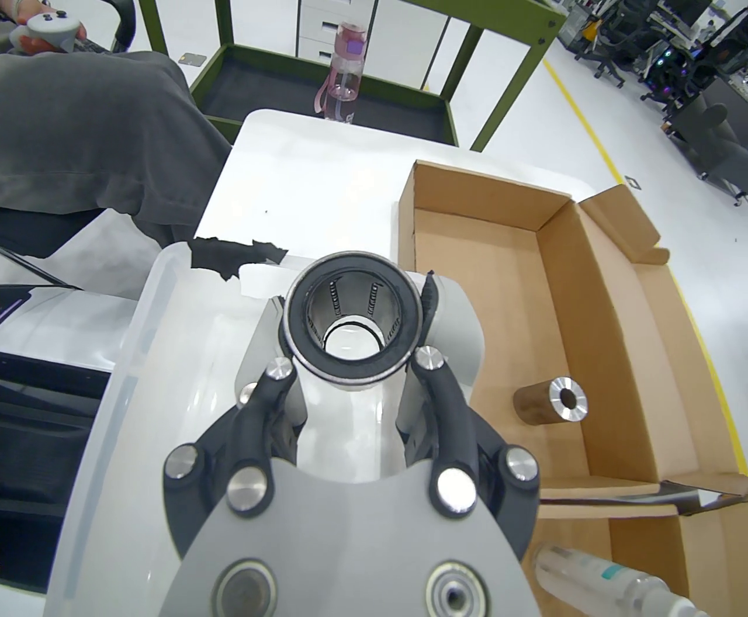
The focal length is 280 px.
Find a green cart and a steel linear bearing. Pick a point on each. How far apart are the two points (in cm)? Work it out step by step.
Green cart: at (390, 91), depth ≈ 80.3 cm
Steel linear bearing: at (350, 371), depth ≈ 10.0 cm
Gap across the image ≈ 64.1 cm
Depth gap = 80.3 - 10.0 = 70.3 cm
Distance = sqrt(gap across the image^2 + depth gap^2) = sqrt(64.1^2 + 70.3^2) = 95.1 cm
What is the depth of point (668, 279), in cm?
41.8
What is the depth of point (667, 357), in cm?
36.2
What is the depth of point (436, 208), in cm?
37.5
